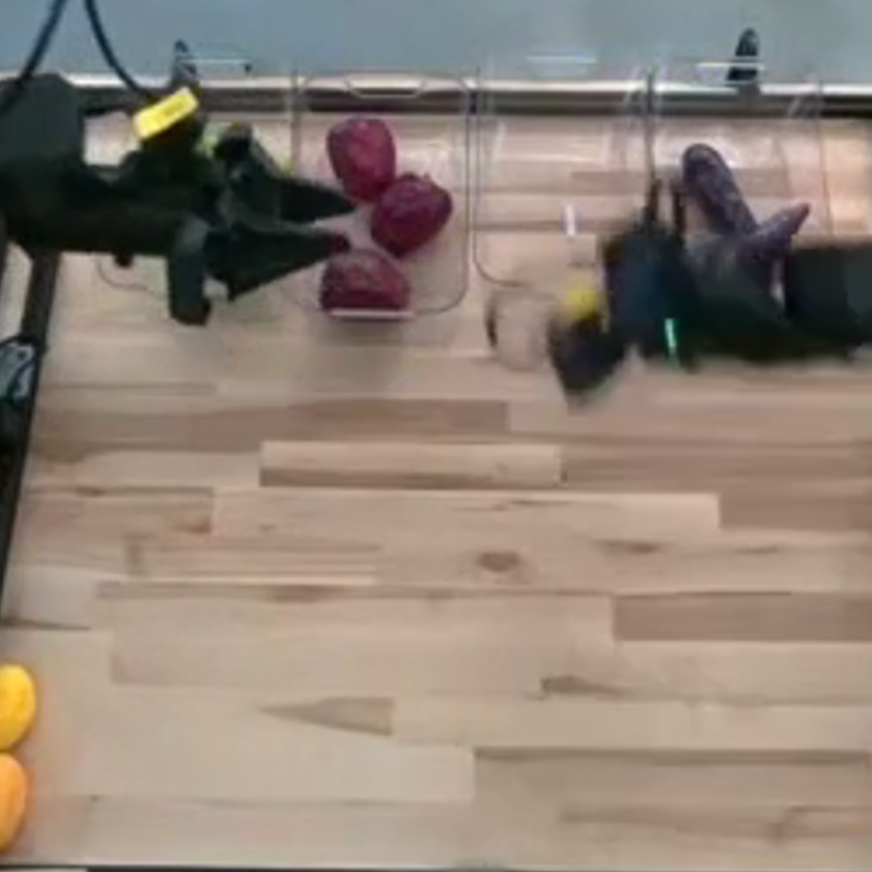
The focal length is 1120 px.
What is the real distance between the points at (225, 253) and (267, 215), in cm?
9.4
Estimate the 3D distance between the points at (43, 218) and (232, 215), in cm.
12.2
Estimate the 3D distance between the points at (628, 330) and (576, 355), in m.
0.06
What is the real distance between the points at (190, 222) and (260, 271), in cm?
6.0
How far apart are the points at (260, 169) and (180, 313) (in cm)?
13.1
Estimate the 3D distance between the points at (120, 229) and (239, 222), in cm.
8.2
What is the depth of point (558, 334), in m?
0.82
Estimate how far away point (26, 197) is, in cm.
63.2
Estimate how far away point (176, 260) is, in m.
0.61
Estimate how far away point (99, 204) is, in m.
0.67
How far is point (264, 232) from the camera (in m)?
0.66
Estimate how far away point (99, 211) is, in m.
0.67
